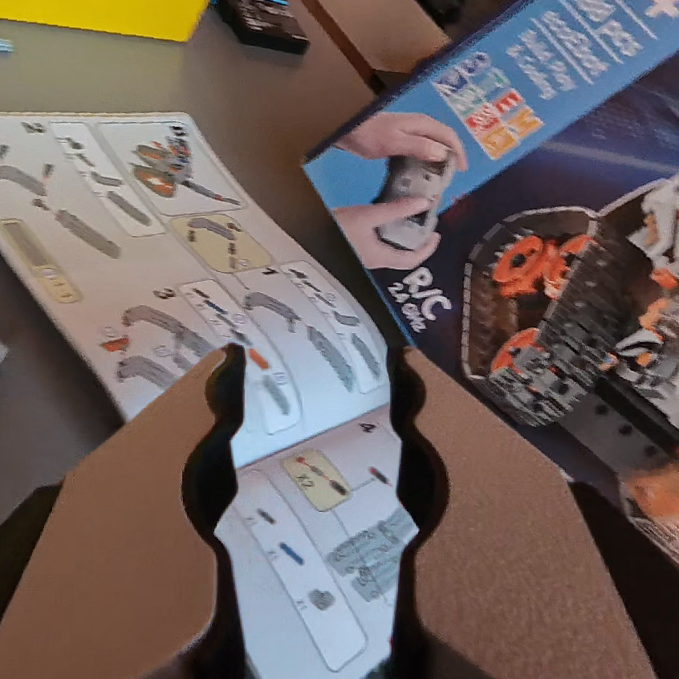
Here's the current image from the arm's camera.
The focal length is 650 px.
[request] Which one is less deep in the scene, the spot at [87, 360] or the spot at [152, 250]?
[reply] The spot at [87, 360].
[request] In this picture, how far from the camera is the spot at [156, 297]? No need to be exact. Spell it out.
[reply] Twenty-three centimetres.
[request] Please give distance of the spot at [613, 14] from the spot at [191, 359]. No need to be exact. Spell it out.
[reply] Twenty-one centimetres.
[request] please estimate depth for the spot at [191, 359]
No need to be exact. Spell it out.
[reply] Twenty-two centimetres.
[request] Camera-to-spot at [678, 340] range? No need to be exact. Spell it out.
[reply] Twenty-three centimetres.
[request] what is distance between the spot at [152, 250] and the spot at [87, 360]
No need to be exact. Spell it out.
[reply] Seven centimetres.
